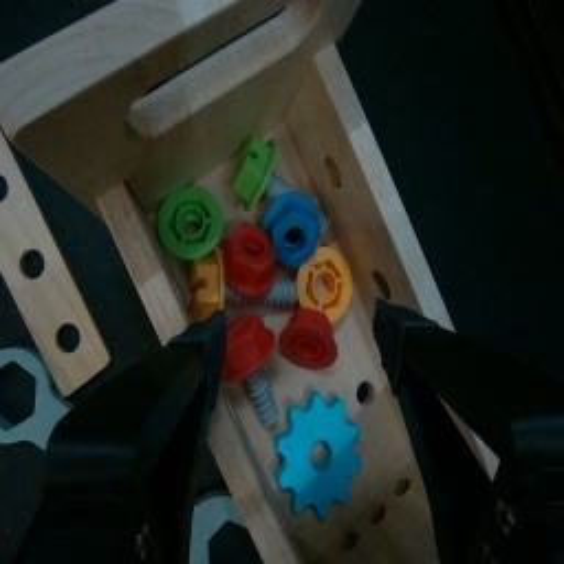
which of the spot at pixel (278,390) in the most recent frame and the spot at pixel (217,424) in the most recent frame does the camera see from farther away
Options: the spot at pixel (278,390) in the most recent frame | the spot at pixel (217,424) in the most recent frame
the spot at pixel (278,390) in the most recent frame
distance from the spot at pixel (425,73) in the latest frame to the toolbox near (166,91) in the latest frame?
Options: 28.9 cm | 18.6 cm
18.6 cm
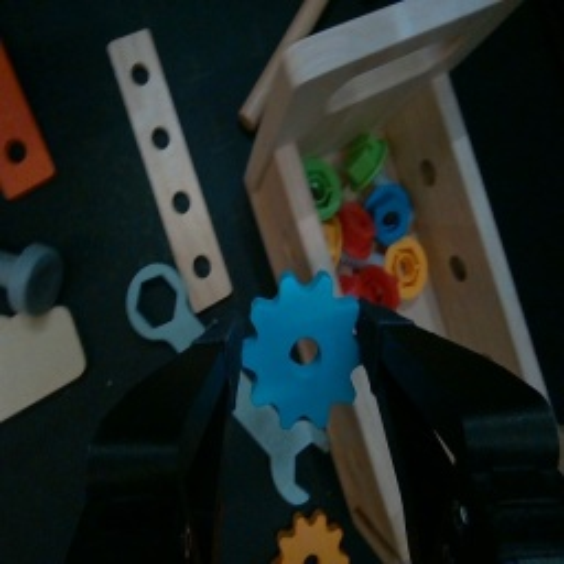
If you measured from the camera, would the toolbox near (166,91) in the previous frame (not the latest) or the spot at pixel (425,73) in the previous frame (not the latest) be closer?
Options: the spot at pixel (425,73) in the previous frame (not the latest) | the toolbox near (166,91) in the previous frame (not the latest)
the toolbox near (166,91) in the previous frame (not the latest)
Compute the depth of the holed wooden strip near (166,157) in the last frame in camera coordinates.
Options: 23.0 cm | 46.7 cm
23.0 cm
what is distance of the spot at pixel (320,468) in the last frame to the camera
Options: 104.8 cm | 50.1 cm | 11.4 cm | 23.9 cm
23.9 cm
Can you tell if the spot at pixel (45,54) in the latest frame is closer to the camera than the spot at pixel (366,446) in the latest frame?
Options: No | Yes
No
